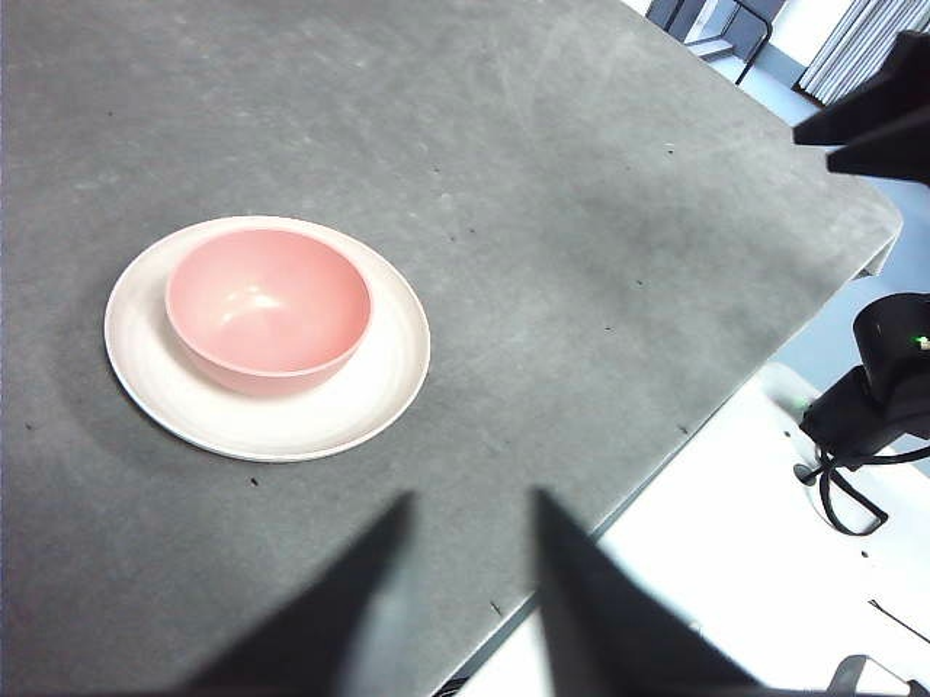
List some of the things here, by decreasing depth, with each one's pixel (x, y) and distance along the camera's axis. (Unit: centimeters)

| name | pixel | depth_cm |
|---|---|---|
| pink bowl | [262, 312] | 46.4 |
| white plate | [390, 368] | 45.9 |

